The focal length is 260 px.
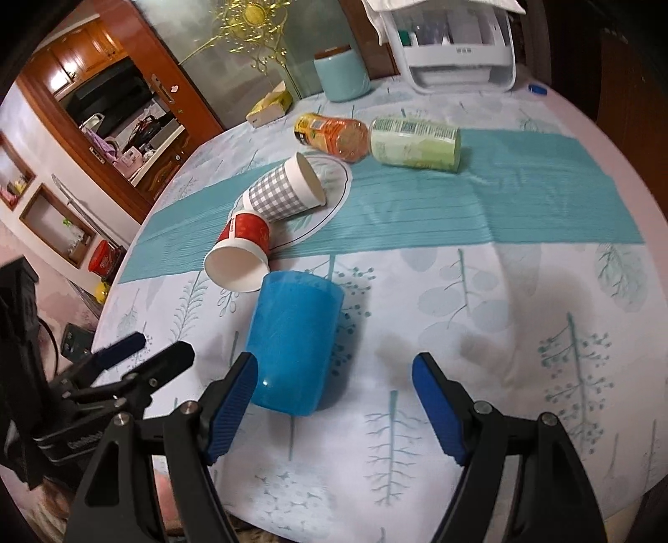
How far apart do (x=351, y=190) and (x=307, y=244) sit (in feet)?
0.305

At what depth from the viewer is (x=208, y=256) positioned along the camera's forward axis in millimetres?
235

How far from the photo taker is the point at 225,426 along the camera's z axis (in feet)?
0.252

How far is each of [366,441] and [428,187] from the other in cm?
26.6

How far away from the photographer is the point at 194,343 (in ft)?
0.907

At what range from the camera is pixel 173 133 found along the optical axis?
130.5 centimetres

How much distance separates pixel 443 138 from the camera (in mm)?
225

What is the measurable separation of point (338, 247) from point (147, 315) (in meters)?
0.344

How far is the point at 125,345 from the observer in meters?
0.172

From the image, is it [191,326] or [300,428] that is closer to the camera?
[300,428]

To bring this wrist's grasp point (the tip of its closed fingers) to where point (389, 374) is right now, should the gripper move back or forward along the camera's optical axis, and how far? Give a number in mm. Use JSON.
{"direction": "forward", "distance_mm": 60}

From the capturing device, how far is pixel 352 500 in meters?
0.147

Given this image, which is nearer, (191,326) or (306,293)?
(306,293)

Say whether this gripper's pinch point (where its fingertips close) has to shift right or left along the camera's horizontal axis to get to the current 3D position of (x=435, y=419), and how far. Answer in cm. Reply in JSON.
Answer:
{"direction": "right", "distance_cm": 3.9}

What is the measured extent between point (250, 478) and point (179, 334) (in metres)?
0.208

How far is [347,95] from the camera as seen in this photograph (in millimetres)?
460

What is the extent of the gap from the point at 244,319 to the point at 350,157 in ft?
0.832

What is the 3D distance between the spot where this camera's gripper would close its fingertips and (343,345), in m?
0.086

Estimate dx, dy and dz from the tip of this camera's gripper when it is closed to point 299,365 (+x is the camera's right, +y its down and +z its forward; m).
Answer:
(-0.025, 0.016, 0.039)

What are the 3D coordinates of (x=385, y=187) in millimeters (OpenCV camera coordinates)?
(61, -121, 289)

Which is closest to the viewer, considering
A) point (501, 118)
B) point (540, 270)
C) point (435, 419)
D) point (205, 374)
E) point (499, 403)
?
point (435, 419)

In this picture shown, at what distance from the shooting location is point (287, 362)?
0.548 ft

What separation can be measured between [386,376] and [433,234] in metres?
0.142

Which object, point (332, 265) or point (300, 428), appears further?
point (332, 265)

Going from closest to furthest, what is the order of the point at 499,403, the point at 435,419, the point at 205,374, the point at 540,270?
the point at 435,419, the point at 499,403, the point at 540,270, the point at 205,374

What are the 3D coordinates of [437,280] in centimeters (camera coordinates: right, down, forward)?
(9.0, -0.7, 21.2)

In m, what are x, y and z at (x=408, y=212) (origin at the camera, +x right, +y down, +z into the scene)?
(0.079, -0.081, 0.259)
